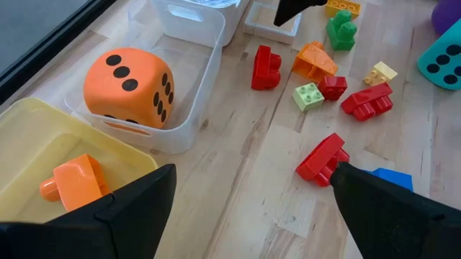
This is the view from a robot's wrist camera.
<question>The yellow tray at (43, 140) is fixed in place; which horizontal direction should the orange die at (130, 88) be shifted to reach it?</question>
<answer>left</answer>
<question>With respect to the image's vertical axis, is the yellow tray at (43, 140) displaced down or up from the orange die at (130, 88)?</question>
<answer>down</answer>
